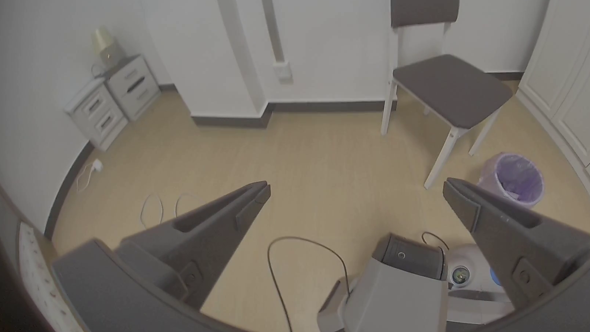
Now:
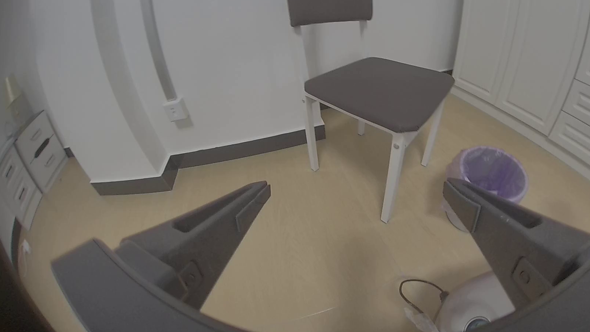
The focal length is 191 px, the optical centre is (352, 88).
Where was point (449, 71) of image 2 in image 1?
[519, 75]
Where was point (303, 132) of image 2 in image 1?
[380, 104]
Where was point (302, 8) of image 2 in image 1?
[401, 12]
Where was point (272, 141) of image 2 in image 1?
[353, 105]
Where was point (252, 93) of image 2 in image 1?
[346, 66]
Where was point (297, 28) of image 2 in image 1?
[395, 28]
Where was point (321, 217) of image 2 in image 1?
[380, 171]
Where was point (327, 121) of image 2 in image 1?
[400, 97]
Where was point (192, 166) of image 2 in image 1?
[284, 112]
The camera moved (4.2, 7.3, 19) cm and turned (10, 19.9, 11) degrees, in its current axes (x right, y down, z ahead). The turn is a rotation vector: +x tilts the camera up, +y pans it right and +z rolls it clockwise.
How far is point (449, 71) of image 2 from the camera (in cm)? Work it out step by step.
In image 1: (519, 75)
Lens distortion: too large to triangulate
Depth ≈ 163.6 cm
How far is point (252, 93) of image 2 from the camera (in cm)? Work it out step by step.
In image 1: (346, 66)
Lens distortion: too large to triangulate
Depth ≈ 76.3 cm
